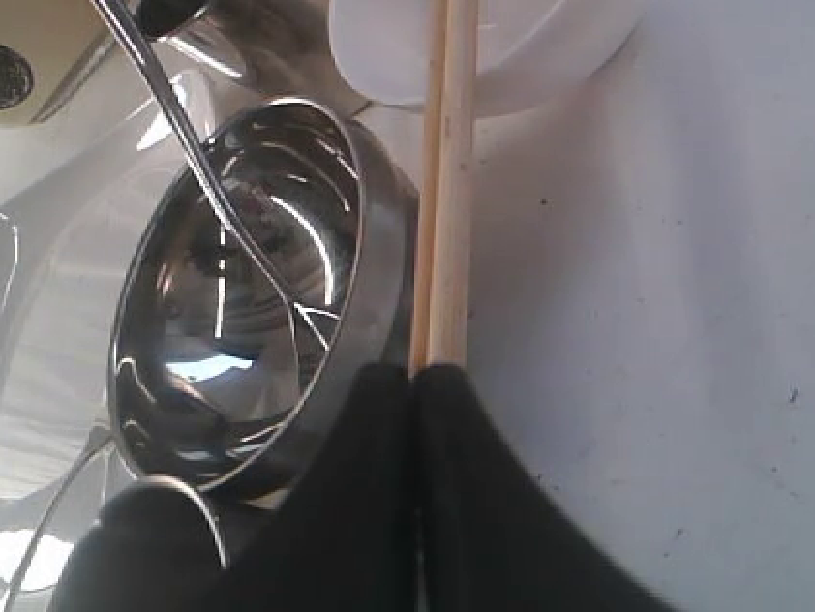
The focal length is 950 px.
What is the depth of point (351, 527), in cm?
8.0
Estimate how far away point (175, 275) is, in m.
0.38
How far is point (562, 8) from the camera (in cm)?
27.1
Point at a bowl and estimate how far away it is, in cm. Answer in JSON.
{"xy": [225, 397], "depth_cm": 35.6}
